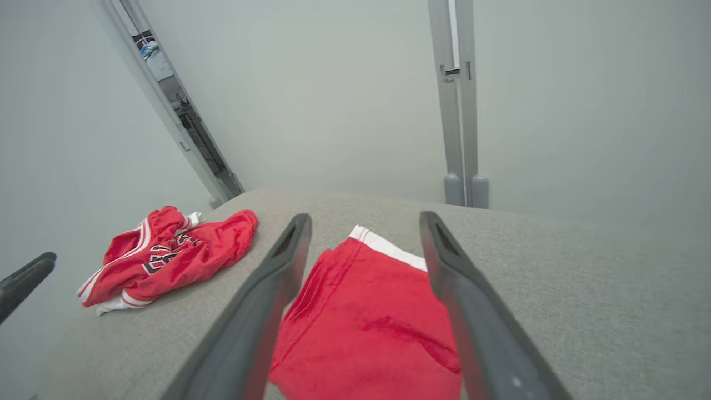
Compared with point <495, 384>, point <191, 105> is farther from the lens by 44.2 inches.
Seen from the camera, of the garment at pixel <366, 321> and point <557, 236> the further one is point <557, 236>.
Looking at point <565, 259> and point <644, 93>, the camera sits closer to point <565, 259>.
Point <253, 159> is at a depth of 45.4 inches.
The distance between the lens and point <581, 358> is 7.9 inches.
